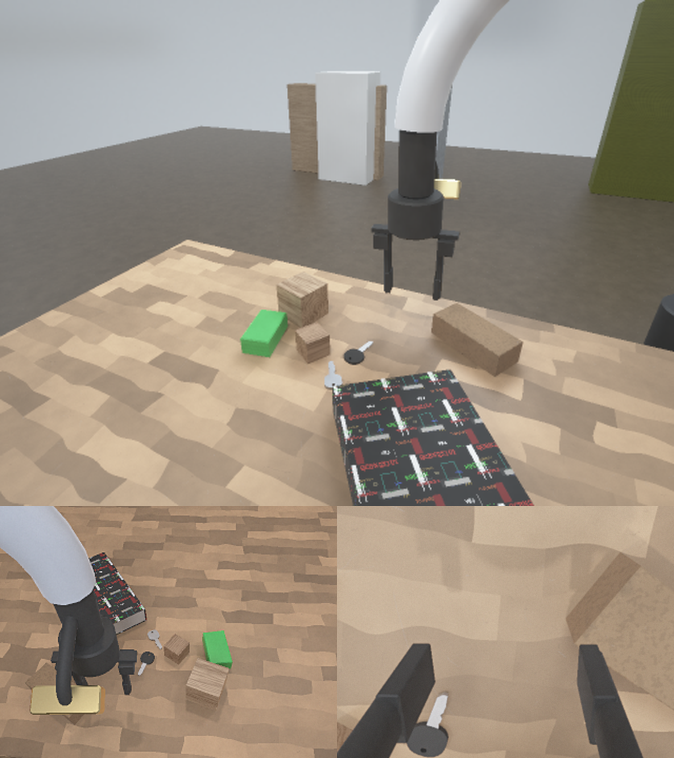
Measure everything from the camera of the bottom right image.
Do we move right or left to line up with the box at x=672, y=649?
right
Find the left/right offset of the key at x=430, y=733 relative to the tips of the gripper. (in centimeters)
left 5.2
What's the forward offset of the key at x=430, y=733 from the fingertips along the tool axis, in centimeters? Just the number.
4.7
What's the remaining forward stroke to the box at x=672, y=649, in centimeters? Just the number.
2.5
